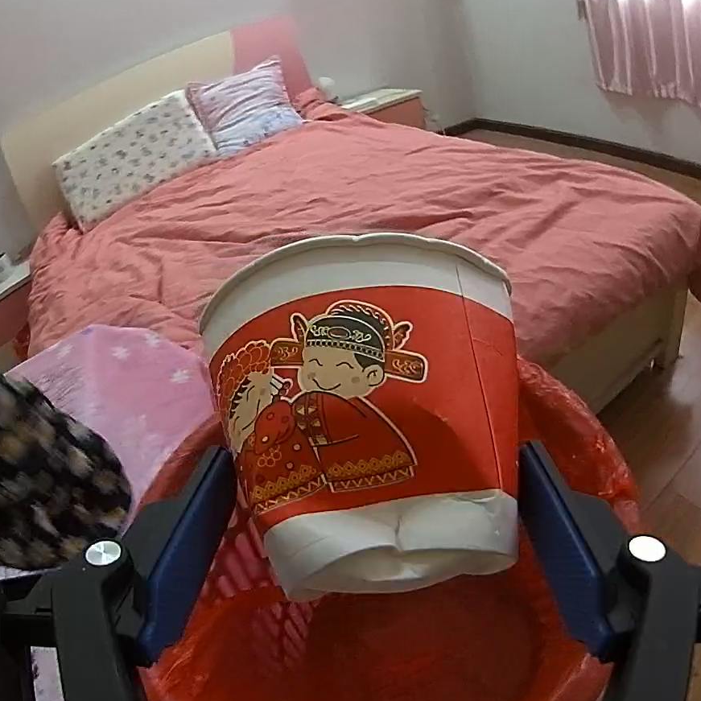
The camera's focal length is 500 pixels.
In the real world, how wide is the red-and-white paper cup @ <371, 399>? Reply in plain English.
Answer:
Looks like 6.8 cm.
